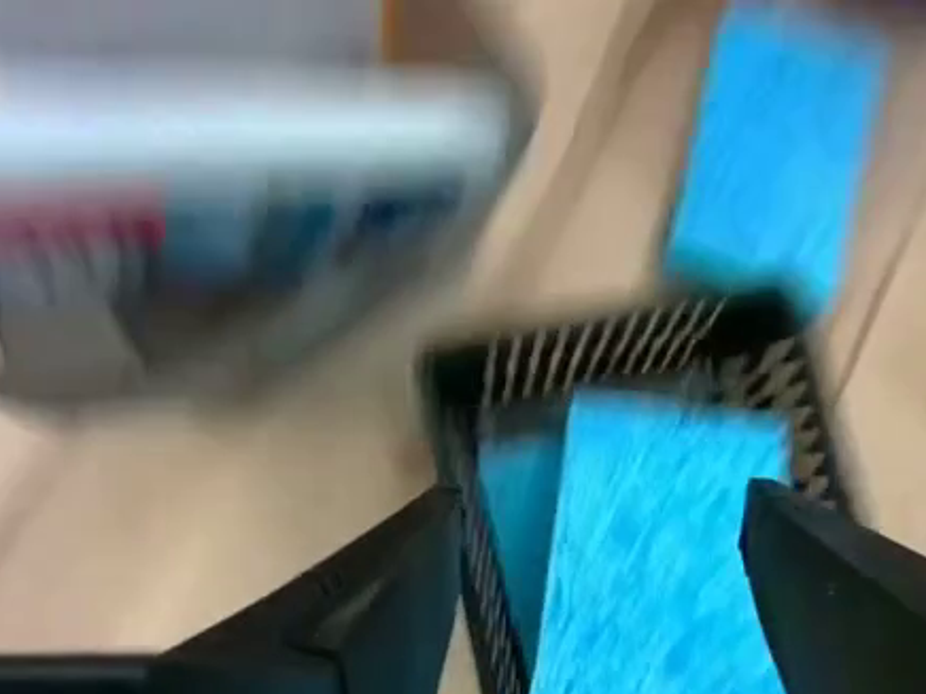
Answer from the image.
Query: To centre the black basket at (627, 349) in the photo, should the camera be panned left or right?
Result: right
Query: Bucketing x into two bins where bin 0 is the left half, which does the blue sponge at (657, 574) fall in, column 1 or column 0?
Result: column 1
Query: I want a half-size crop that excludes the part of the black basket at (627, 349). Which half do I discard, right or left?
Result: right
